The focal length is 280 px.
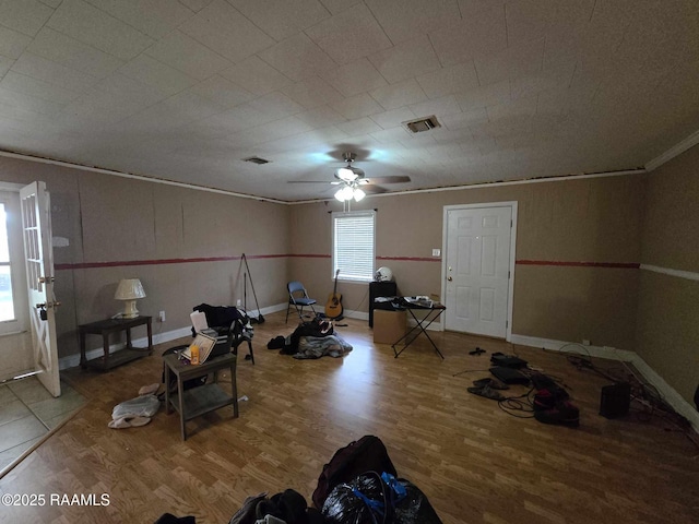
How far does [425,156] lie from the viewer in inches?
121

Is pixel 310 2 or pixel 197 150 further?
pixel 197 150

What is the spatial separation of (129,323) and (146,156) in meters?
2.02

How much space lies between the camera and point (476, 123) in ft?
7.29

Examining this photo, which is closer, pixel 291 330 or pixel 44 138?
pixel 44 138

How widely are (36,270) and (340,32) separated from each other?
140 inches

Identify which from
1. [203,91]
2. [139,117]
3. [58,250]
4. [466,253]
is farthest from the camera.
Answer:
[466,253]

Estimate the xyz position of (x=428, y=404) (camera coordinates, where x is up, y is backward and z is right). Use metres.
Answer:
(-1.35, -2.66, 0.75)

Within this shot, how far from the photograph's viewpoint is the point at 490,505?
5.32ft

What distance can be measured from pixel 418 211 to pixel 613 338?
3.21 m

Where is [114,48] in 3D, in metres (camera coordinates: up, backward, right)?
(1.05, -1.37, -1.15)

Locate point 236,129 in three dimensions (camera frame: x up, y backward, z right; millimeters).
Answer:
(1110, -2348, -946)

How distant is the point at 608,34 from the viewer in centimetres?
125

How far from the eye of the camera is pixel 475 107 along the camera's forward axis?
195 centimetres

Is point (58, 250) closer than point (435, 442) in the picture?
No

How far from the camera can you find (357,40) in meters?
1.31

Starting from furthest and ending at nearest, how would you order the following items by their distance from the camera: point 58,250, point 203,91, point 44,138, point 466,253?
point 466,253
point 58,250
point 44,138
point 203,91

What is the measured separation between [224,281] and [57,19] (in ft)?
14.2

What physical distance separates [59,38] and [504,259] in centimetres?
492

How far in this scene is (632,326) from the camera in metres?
3.60

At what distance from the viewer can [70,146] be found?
9.12 ft

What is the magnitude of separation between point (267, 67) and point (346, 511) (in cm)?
217

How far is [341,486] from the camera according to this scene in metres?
1.33
